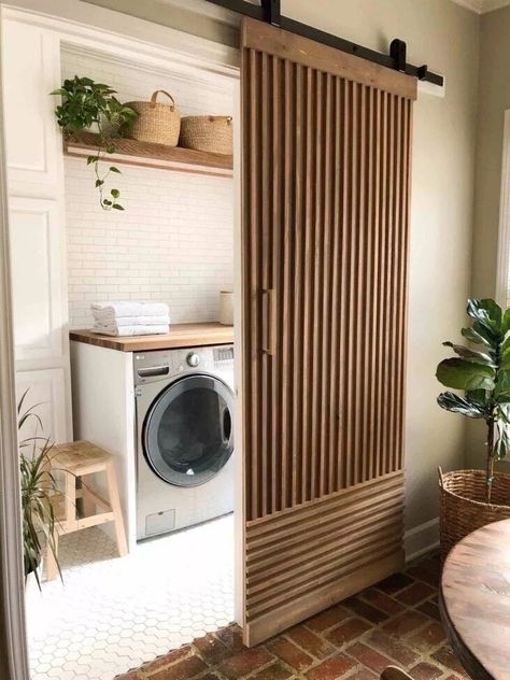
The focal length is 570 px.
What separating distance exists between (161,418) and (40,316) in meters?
0.90

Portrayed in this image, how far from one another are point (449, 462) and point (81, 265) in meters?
2.43

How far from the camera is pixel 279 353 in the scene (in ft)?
7.30

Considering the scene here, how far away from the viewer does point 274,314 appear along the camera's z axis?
84.8 inches

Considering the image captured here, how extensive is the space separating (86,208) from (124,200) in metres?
0.26

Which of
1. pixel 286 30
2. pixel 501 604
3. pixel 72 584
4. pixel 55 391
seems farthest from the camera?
pixel 55 391

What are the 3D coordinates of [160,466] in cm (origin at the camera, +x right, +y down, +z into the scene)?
(-50, 67, 304)

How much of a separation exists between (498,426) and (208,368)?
151 centimetres

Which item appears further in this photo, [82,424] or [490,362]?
[82,424]

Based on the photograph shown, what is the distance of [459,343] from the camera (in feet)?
10.2

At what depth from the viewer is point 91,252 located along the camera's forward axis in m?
3.51

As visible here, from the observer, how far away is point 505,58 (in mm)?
2869

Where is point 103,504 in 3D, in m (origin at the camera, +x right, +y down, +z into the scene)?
(-0.79, 0.85, 2.97)

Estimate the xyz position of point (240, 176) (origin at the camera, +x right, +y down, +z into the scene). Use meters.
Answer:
(-0.05, -0.59, 2.07)

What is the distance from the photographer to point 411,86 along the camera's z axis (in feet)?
8.48

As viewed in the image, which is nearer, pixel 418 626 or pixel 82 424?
pixel 418 626

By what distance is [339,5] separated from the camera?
7.59 feet

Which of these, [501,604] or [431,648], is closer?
[501,604]

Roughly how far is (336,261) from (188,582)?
1650mm

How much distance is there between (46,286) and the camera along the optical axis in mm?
3188

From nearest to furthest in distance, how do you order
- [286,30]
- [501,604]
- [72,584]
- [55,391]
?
1. [501,604]
2. [286,30]
3. [72,584]
4. [55,391]

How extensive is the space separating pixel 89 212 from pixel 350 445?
212cm

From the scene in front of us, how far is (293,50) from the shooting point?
212 centimetres
